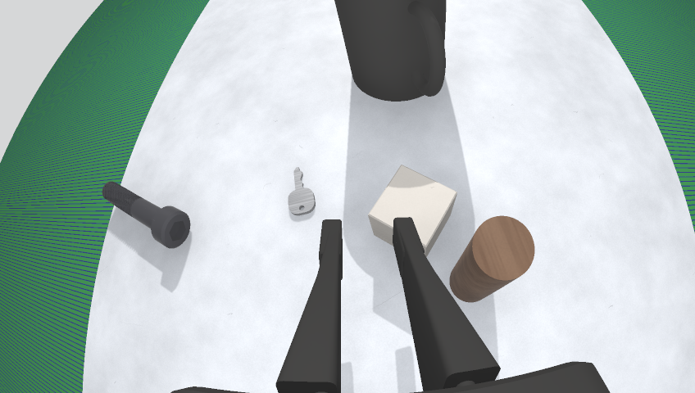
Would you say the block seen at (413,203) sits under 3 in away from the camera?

Nope.

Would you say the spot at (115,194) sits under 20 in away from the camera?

Yep.

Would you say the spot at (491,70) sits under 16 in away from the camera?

Yep.

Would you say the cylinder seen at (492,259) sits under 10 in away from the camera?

Yep.

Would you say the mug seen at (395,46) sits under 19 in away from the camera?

Yep.

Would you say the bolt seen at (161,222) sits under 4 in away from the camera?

Nope.

